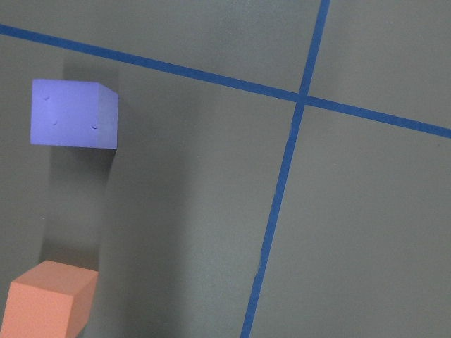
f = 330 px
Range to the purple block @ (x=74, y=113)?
Roughly 29.9 centimetres
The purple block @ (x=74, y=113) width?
Roughly 8.0 centimetres
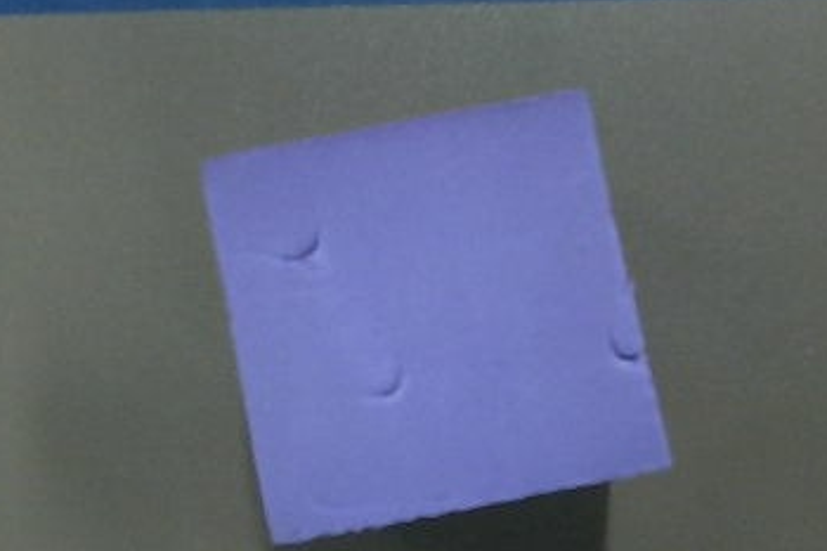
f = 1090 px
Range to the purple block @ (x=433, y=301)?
Roughly 16.5 centimetres
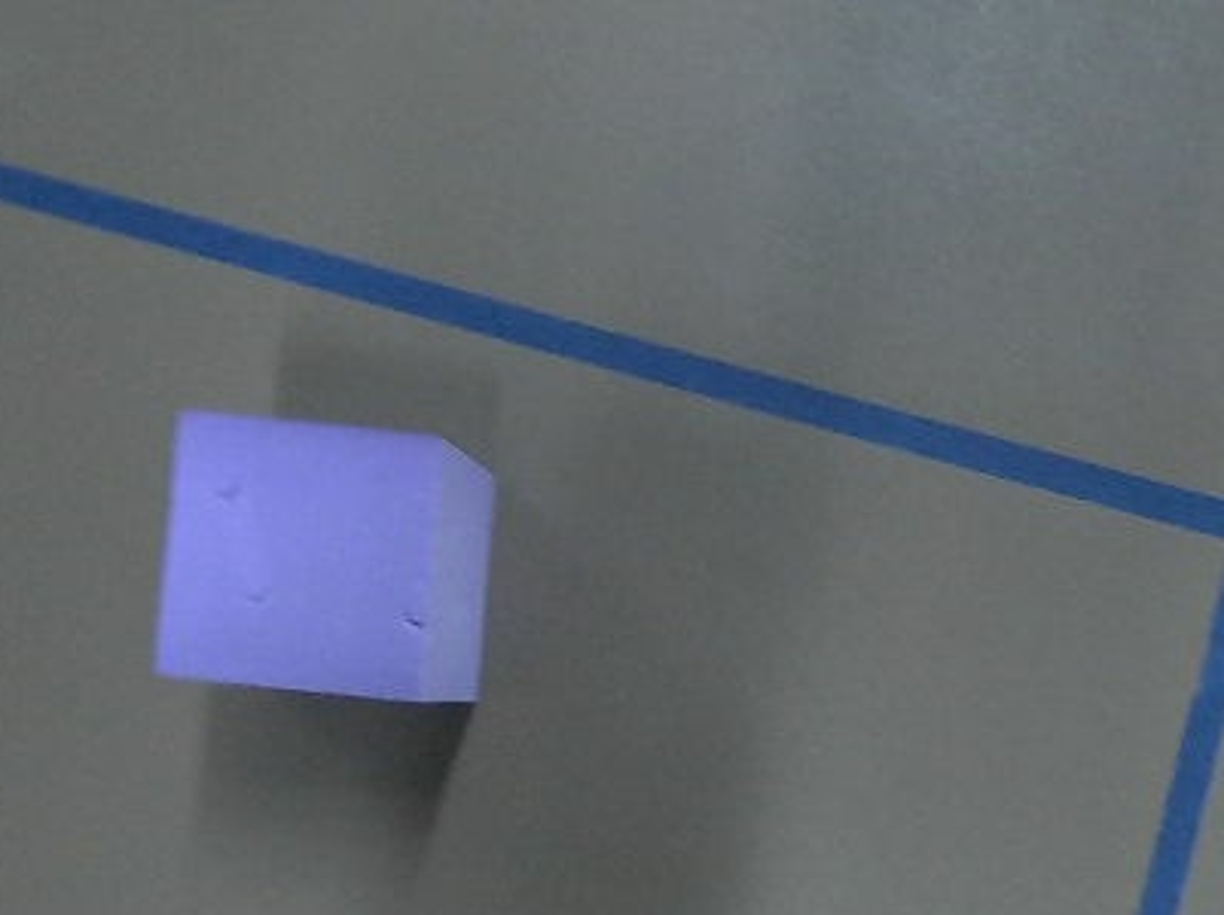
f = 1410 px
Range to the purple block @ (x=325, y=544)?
Roughly 31.9 centimetres
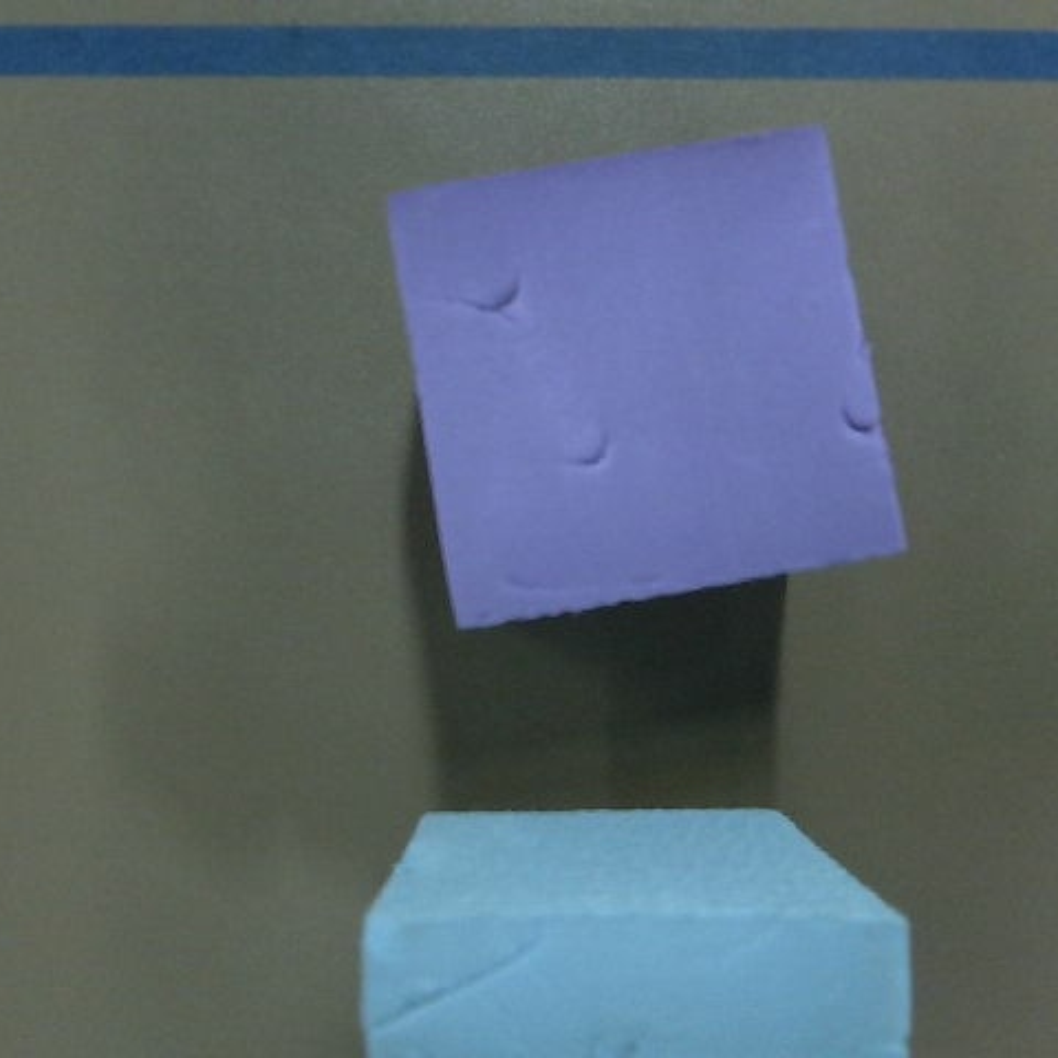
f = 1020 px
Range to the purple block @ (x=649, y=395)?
Roughly 13.6 centimetres
